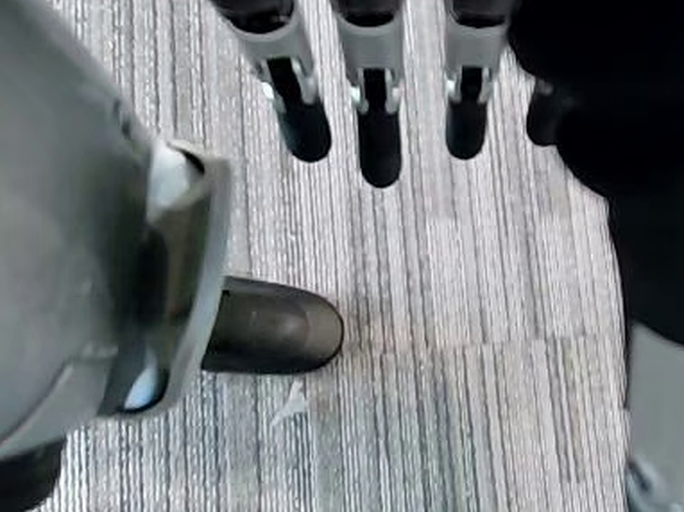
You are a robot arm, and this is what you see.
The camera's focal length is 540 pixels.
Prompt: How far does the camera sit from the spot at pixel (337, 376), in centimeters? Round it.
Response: It's 41 cm away.

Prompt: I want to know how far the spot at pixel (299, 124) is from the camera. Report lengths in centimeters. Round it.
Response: 17 cm, roughly.

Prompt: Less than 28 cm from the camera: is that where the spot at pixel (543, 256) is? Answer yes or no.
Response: no

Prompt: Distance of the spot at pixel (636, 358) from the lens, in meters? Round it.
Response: Looks like 0.07 m.

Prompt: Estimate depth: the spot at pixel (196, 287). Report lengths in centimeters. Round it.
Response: About 11 cm.

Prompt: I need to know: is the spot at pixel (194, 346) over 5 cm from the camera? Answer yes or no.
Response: yes

